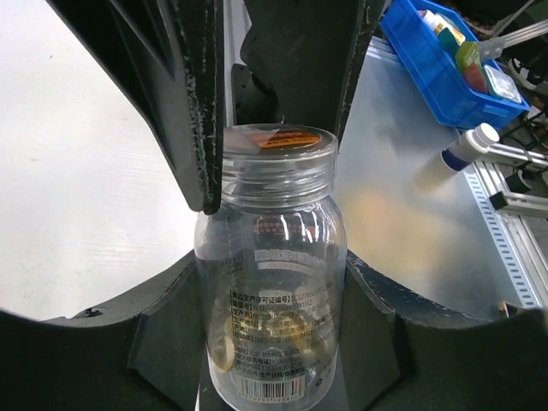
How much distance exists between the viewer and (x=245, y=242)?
0.328ft

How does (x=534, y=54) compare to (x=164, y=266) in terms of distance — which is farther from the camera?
(x=534, y=54)

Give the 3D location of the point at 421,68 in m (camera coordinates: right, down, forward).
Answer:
(0.307, -0.299, 0.702)

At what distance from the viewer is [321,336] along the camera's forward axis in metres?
0.111

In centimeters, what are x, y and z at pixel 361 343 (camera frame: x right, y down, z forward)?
(2.4, 3.7, 9.3)

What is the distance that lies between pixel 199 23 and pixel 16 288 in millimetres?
311

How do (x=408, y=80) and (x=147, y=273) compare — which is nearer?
(x=147, y=273)

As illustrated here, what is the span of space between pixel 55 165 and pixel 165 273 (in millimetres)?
310

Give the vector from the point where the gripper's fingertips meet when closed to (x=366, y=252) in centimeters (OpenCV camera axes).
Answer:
(12.2, 3.8, 30.0)

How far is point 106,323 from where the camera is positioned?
0.063 m

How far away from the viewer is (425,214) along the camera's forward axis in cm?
54.0

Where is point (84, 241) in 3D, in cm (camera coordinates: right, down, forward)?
(-18.2, 2.9, 31.7)

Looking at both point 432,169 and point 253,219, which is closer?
point 253,219

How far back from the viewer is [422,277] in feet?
1.537

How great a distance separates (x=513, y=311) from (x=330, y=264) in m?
0.525

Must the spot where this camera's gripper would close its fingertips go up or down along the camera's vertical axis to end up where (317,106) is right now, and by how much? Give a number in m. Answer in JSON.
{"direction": "up", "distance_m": 0.051}

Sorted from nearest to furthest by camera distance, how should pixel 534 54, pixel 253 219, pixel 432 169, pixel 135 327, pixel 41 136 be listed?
pixel 135 327 → pixel 253 219 → pixel 41 136 → pixel 432 169 → pixel 534 54

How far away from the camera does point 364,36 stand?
3.66 inches

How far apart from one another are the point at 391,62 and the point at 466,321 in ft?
2.628

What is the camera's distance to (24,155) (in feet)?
1.090

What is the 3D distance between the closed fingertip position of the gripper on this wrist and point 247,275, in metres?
0.049

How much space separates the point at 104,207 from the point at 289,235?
0.984ft

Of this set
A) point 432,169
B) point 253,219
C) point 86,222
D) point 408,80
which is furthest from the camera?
point 408,80

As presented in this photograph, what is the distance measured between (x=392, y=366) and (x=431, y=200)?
55.2cm

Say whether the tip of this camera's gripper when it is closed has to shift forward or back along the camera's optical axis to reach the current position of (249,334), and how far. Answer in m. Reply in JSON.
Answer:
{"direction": "back", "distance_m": 0.043}

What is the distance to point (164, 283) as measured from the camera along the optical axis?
0.096 meters

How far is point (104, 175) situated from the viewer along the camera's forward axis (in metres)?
0.356
